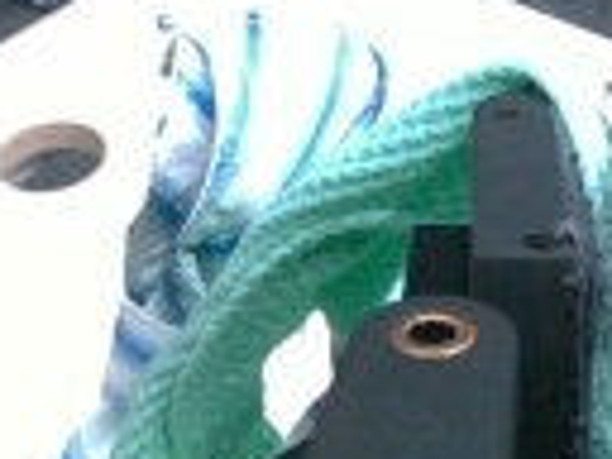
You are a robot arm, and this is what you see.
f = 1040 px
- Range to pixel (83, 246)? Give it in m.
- 0.473 m or so.
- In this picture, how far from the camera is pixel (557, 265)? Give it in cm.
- Around 7.9 cm.
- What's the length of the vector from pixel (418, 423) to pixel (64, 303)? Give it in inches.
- Somewhere around 15.8 in.
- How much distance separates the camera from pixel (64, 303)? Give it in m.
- That's 0.451 m.
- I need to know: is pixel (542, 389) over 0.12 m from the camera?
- No
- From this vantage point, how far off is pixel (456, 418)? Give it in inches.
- Close to 2.6 in.
